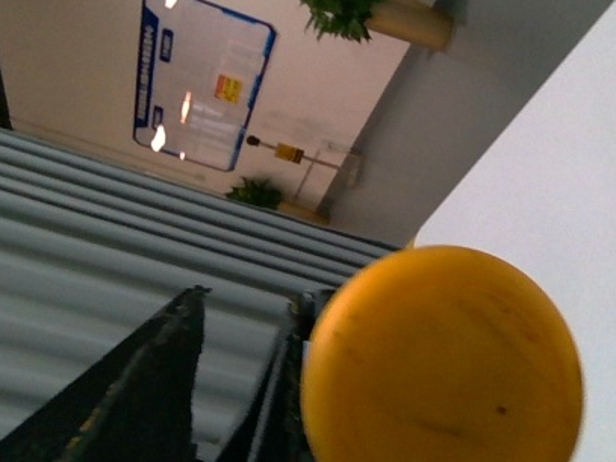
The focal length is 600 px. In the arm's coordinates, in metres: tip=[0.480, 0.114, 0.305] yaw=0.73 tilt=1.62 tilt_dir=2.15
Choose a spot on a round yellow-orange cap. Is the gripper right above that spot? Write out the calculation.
Round yellow-orange cap: pixel (439, 383)
Spot straight below the gripper: right of the image
Gap right in the image ≈ 0.004 m
Gap up in the image ≈ -0.022 m
Image right, in the arm's axes = (cos(yaw), sin(yaw)) = (cos(0.73), sin(0.73)) = (0.745, 0.667)
Image up, in the arm's axes = (-sin(yaw), cos(yaw)) = (-0.667, 0.745)
Move = gap right × image right + gap up × image up = 0.004 × (0.745, 0.667) + (-0.022) × (-0.667, 0.745) = (0.018, -0.014) m
New position = tip + move = (0.480, 0.114) + (0.018, -0.014) = (0.498, 0.100) m
Length of the move = √(0.018² + (-0.014)²) = 0.023 m
Lined up (within 0.02 m)? 0.023 ≥ 0.02, so no
